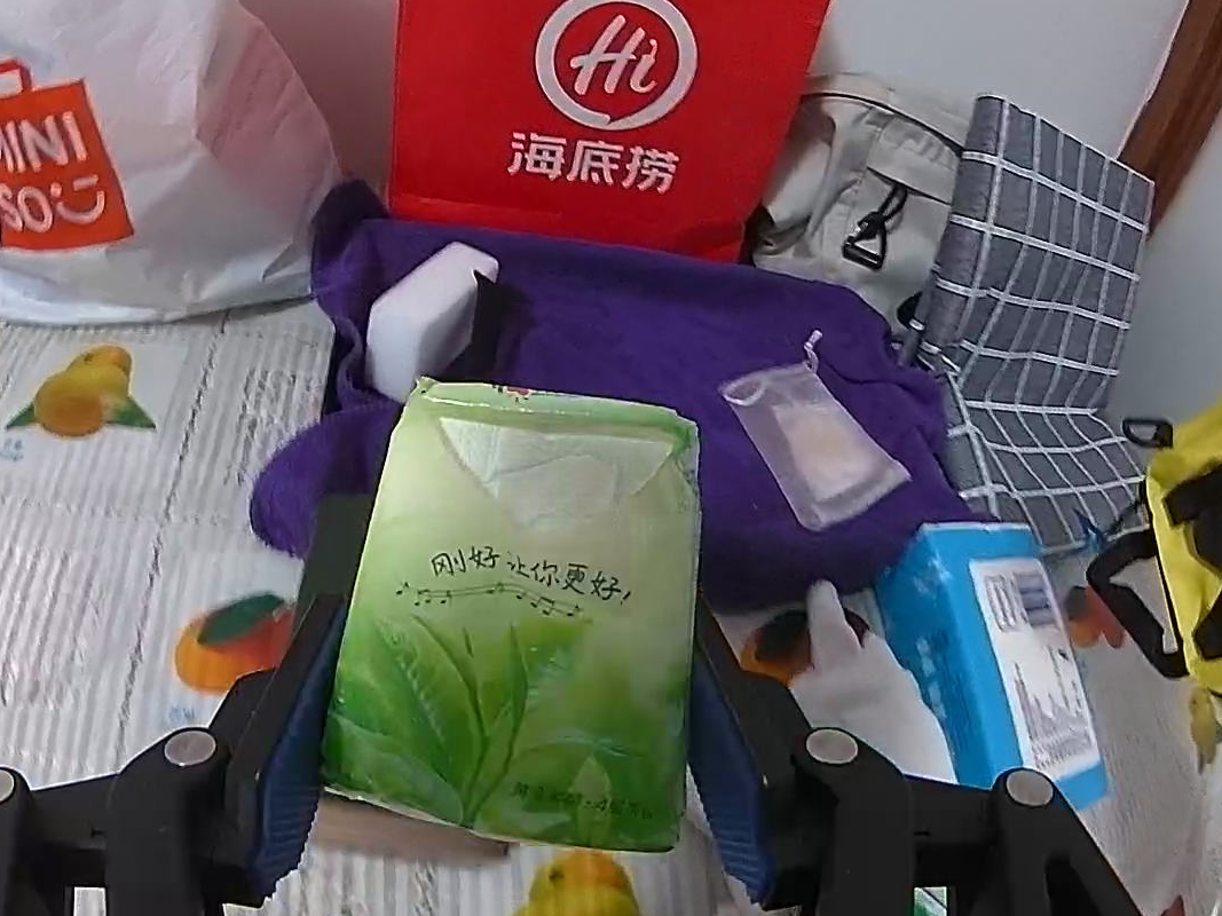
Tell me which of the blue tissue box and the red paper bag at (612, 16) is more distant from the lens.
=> The red paper bag sits farther back.
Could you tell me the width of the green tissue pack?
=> 5.1 cm
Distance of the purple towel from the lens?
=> It's 42.0 cm away.
